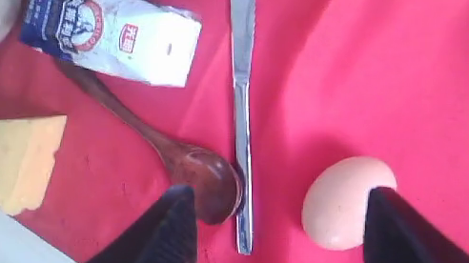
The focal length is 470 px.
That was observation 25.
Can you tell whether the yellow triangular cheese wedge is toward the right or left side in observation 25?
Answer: Left.
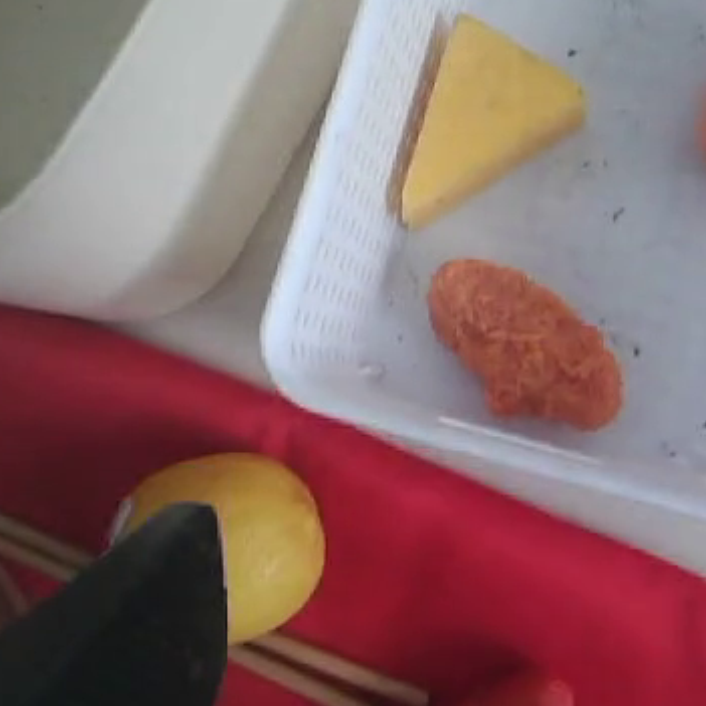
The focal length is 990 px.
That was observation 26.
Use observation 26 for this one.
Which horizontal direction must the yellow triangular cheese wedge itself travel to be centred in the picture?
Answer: Left.
